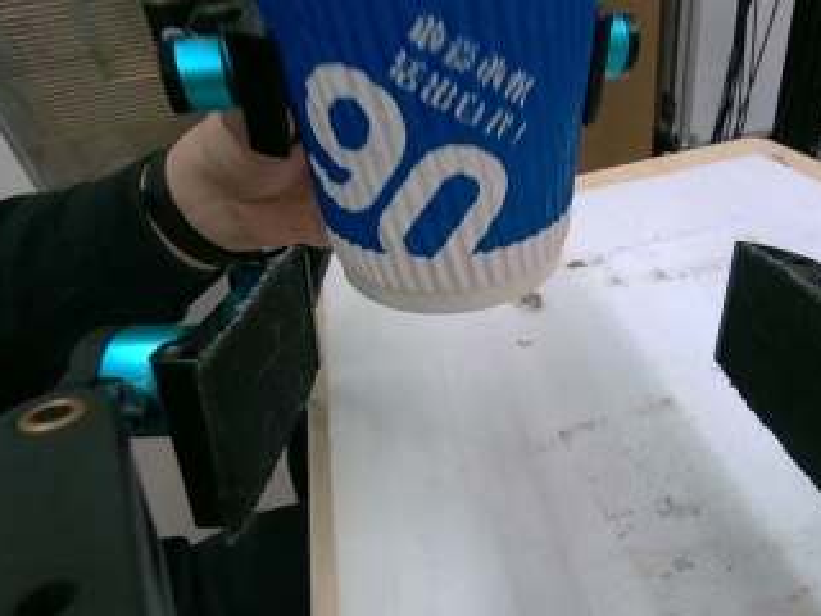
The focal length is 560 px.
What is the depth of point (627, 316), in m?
0.424
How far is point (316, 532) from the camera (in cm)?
30.4
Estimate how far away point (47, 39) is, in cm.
199.3
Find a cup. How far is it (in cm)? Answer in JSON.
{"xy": [445, 142], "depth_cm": 9.8}
